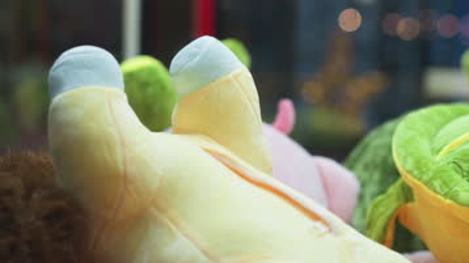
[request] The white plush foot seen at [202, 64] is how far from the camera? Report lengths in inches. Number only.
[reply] 43.1
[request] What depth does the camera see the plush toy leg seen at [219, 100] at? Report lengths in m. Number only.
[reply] 1.101
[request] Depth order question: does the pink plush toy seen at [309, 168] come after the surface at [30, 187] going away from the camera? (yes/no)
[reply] Yes.
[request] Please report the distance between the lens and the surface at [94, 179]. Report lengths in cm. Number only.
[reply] 100.5
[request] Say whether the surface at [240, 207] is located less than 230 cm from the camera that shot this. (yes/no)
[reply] Yes.
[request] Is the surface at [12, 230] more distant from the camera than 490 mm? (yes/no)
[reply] Yes.
